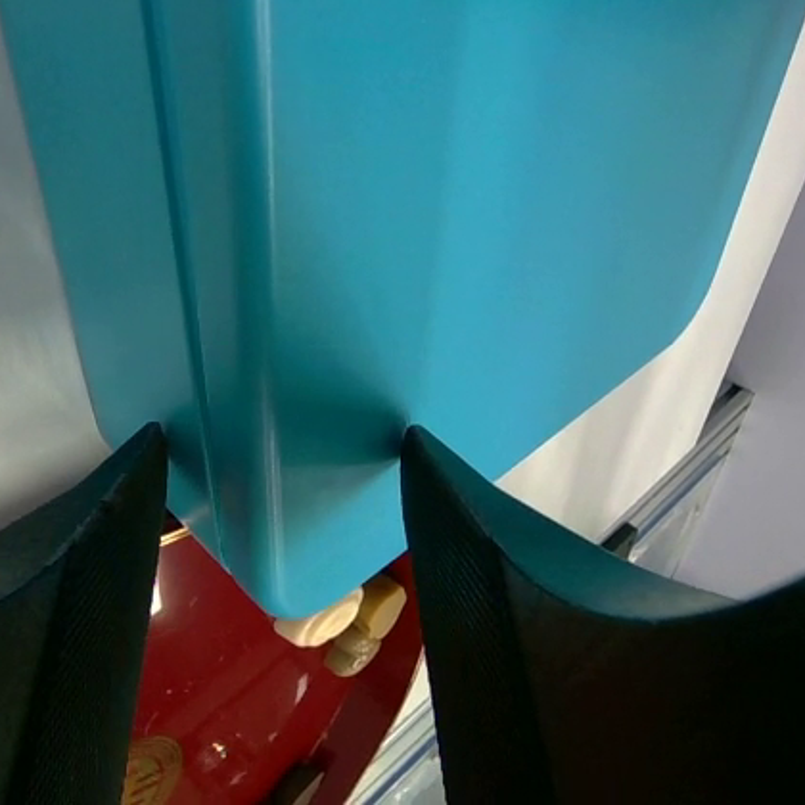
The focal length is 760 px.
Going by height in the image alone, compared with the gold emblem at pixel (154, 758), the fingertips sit higher.
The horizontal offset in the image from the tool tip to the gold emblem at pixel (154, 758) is 4.9 centimeters left.
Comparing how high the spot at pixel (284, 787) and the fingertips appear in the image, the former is lower.
